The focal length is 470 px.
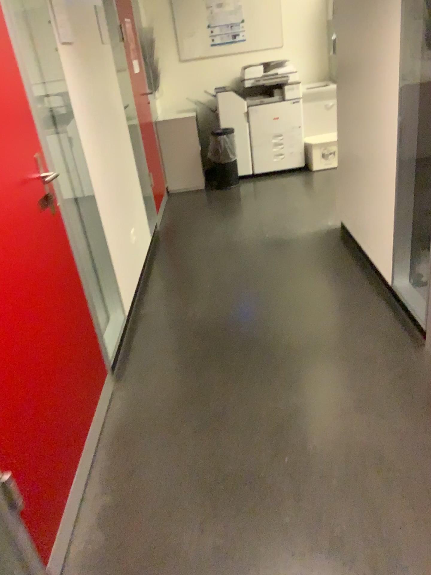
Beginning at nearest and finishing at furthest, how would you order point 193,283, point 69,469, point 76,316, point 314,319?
1. point 69,469
2. point 76,316
3. point 314,319
4. point 193,283

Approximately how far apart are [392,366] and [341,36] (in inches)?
80.1

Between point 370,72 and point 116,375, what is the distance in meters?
2.03

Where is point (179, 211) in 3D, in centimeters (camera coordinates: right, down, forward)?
(-34, -69, 465)

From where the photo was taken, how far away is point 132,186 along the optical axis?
343 centimetres

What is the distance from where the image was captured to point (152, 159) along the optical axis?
4684 millimetres

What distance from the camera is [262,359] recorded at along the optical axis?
2344 mm

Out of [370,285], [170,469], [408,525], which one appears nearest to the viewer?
[408,525]

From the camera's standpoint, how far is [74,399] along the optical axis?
1803 mm

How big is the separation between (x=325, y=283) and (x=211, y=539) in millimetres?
1812

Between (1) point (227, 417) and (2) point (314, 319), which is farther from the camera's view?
(2) point (314, 319)

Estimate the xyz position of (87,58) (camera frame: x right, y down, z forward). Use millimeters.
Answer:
(-679, -1192, 2539)

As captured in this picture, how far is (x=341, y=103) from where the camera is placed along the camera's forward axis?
306 cm

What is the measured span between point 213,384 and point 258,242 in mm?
1714

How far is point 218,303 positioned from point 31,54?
163cm

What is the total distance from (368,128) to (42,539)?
2.44 metres

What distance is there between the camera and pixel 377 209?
101 inches

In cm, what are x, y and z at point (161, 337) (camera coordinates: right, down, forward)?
(-30, 31, 266)

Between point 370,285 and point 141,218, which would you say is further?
point 141,218

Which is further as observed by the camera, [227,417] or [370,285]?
[370,285]

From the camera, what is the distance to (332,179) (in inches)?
194

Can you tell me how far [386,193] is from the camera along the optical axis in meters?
2.39

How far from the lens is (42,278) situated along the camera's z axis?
164 cm
